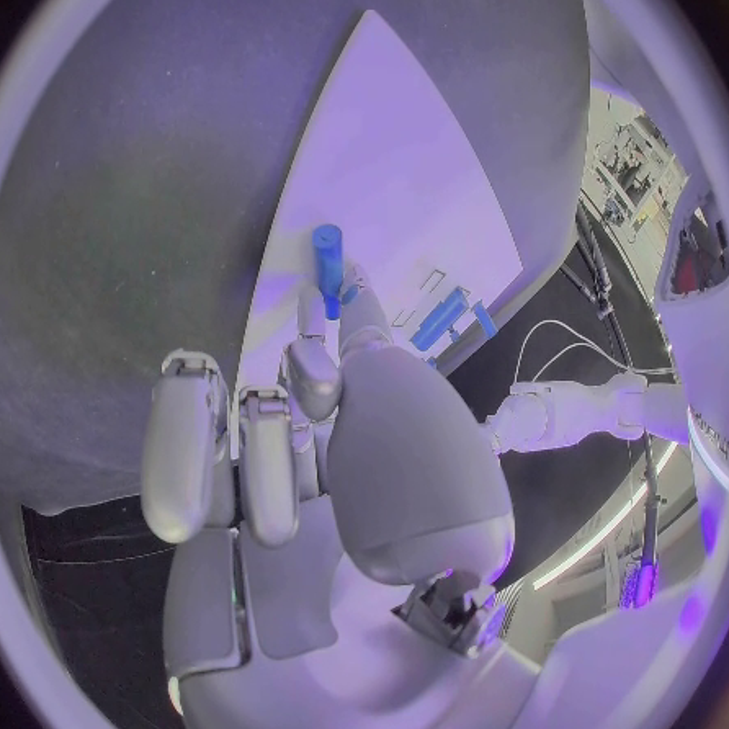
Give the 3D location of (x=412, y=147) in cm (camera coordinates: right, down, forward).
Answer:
(2.4, -8.3, 8.5)

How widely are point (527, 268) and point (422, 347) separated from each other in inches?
11.55

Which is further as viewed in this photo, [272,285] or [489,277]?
[489,277]

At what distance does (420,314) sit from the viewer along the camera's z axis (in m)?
0.195

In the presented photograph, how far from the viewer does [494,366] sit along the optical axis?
2.557 feet

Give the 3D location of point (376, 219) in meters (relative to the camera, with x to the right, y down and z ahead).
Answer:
(0.007, -0.063, 0.110)

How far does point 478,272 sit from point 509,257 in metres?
0.071

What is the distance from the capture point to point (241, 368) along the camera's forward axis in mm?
144

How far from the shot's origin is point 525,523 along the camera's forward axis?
87.3cm

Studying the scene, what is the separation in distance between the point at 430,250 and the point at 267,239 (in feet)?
0.381

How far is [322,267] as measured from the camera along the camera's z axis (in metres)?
0.102

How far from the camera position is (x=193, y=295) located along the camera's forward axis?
0.085 metres

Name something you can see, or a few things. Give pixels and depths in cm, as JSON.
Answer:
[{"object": "small blue peg", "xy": [329, 265], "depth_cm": 10.2}]

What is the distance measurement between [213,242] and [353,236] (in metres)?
0.070

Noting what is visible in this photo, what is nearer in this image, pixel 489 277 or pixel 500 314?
pixel 489 277

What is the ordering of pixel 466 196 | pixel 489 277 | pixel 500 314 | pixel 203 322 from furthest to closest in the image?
pixel 500 314 > pixel 489 277 > pixel 466 196 > pixel 203 322

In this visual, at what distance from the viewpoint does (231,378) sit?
0.490ft

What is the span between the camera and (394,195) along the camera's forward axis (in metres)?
0.102
